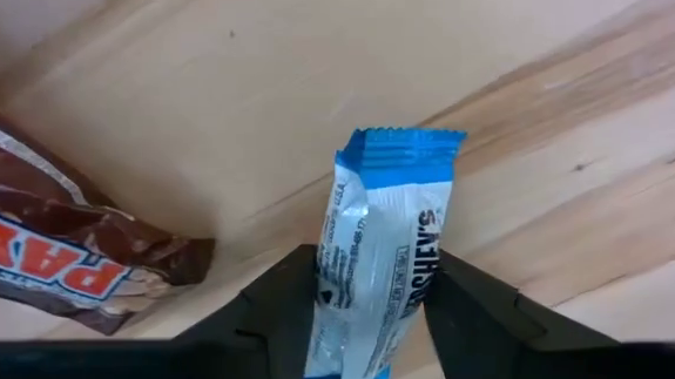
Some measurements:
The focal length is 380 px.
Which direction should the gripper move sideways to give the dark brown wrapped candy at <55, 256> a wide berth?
right

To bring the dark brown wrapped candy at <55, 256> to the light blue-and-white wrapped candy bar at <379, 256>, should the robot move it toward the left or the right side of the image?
right

